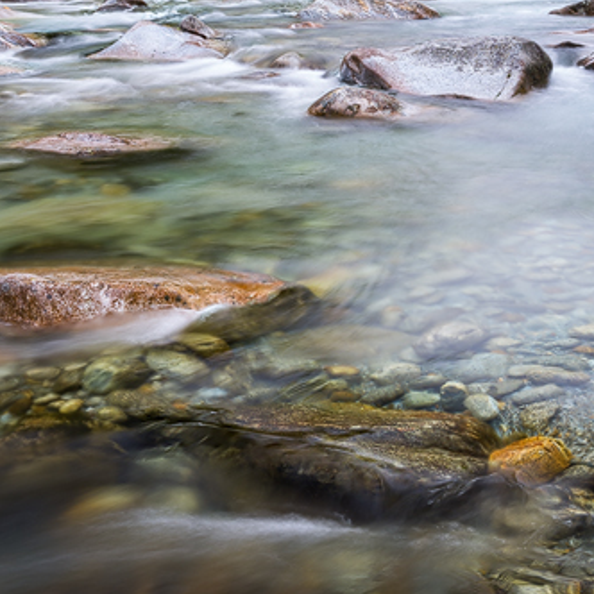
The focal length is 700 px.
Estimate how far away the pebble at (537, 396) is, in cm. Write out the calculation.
Opposite edges: (510, 399), (563, 388)
Real size ≈ 12.8 cm
Size in pixels = sqrt((563 - 510)^2 + (399 - 388)^2) = 54 px
Depth = focal length * real size / size in pixels = 700 * 12.8 / 54 = 165.9 cm
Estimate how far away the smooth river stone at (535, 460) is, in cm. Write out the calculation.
Opposite edges: (489, 471), (566, 446)
Real size ≈ 15.8 cm
Size in pixels = sqrt((566 - 489)^2 + (471 - 446)^2) = 81 px
Depth = focal length * real size / size in pixels = 700 * 15.8 / 81 = 136.5 cm
